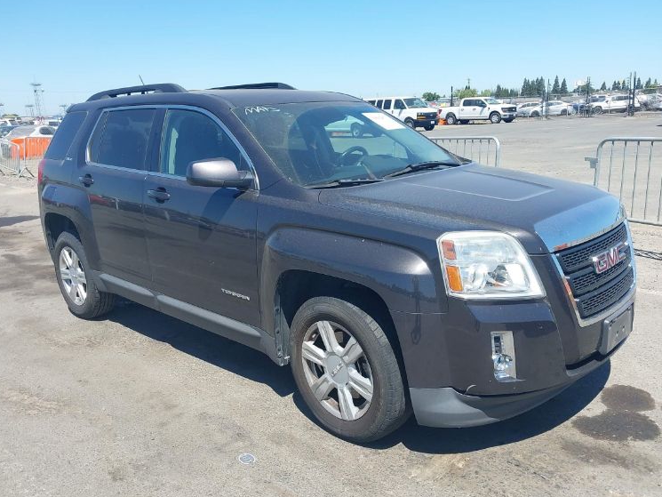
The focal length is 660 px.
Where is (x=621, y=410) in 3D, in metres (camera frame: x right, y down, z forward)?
(1.78, 0.99, 3.99)

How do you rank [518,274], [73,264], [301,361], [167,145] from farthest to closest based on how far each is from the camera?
1. [73,264]
2. [167,145]
3. [301,361]
4. [518,274]

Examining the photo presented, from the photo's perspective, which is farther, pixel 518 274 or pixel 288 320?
pixel 288 320

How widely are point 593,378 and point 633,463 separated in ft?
3.50

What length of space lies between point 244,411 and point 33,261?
5769 mm

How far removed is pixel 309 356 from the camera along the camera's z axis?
151 inches

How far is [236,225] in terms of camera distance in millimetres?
4081

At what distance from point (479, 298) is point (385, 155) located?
1.69 m

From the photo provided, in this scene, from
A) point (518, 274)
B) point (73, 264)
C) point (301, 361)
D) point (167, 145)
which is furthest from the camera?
point (73, 264)

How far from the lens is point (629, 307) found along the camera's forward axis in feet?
12.3

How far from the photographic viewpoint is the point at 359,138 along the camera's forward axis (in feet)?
15.4

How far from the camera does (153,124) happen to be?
499 cm

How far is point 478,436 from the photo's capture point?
3787mm

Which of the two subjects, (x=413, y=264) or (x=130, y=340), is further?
(x=130, y=340)

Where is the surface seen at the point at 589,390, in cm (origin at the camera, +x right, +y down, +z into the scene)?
(169, 93, 426)

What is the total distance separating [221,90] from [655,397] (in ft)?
12.4

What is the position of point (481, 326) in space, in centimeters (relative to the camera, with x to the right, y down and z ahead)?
(71, 37, 311)

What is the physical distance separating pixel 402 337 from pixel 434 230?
56cm

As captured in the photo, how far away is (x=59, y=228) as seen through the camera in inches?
250

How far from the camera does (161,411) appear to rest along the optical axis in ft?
14.0

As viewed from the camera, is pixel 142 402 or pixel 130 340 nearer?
pixel 142 402

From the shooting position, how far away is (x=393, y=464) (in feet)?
11.6

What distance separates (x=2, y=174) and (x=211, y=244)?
19525mm
